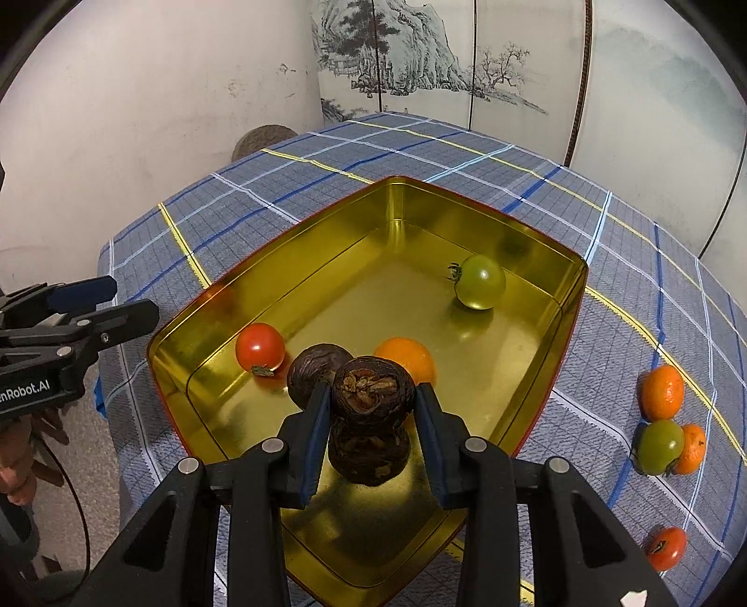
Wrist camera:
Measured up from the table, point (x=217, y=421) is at 0.0cm.
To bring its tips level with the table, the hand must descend 2.9cm.
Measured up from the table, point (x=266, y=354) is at 2.2cm.
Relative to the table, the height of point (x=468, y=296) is 1.8cm.
